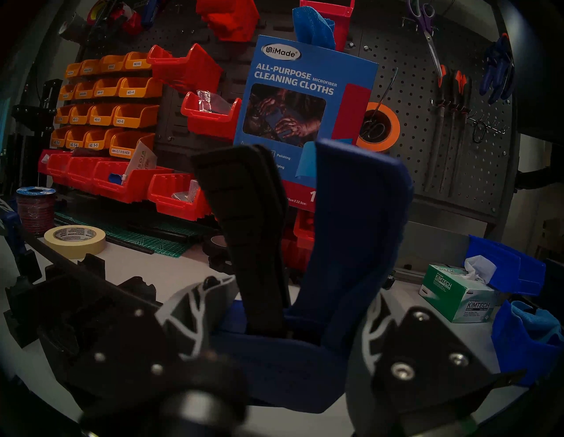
please estimate depth for pixel (294, 90)
Answer in centimetres.
about 29.3 cm
Pixel (71, 197) is further than pixel (119, 159) by how much? Answer in centimetres.
about 10.0 cm
Kindly provide the distance between pixel (443, 32) and pixel (411, 326). Answer in centimetres.
about 72.7 cm
Please tell me the depth of pixel (411, 326) as seen from the camera. Answer in centimetres.
about 6.8 cm
How far is pixel (443, 32) from where the picture was taken? Answer in centimetres.
about 40.7 cm
Would you say pixel (246, 225) lies more than 20 cm from where the camera is? (Y/N)
N
